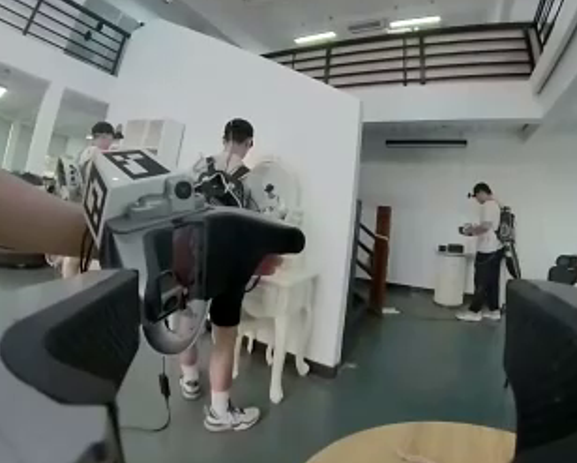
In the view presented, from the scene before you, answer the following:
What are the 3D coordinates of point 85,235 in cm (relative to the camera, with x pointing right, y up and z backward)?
(-23.5, -1.7, -30.5)

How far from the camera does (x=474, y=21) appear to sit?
173.84 inches

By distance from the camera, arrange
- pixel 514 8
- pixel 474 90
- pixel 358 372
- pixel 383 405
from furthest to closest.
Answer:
pixel 514 8 > pixel 474 90 > pixel 358 372 > pixel 383 405

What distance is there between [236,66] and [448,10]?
550.6cm

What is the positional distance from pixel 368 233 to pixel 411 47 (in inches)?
98.41

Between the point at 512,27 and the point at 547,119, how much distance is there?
1.268 metres

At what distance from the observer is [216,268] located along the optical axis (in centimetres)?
29.5

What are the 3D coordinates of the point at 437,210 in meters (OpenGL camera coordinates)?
(2.231, 0.221, -4.010)

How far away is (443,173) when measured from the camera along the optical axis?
391.4cm

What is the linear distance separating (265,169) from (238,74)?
1.010 m

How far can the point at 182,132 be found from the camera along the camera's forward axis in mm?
2779

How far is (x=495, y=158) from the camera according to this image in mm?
3512

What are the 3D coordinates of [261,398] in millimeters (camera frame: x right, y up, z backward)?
(-175, -1049, -1782)

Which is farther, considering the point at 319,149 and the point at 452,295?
the point at 452,295

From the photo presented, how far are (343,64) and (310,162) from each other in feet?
7.715

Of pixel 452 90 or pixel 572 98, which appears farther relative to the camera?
pixel 452 90

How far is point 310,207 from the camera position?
6.924ft

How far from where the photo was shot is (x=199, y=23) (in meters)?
4.842

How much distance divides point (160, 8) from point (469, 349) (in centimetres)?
751.2

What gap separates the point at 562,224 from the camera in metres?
3.135

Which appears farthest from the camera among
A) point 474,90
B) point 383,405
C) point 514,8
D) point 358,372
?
point 514,8

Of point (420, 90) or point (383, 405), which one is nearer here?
point (383, 405)

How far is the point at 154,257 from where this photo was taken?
0.749 ft
